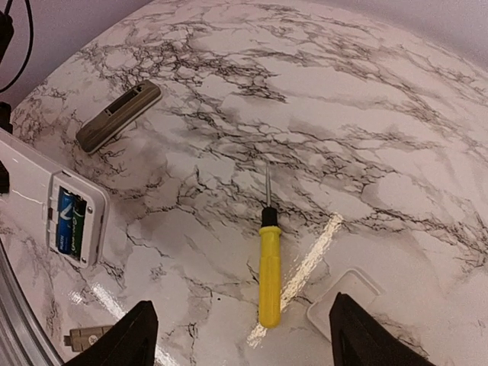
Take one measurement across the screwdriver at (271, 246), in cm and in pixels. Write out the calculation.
True size: about 1.5 cm
Endpoints: (261, 246), (279, 246)
Size in the image = 279 - 261 = 18 px
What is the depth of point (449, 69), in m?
0.311
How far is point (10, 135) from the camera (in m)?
0.132
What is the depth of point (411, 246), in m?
0.198
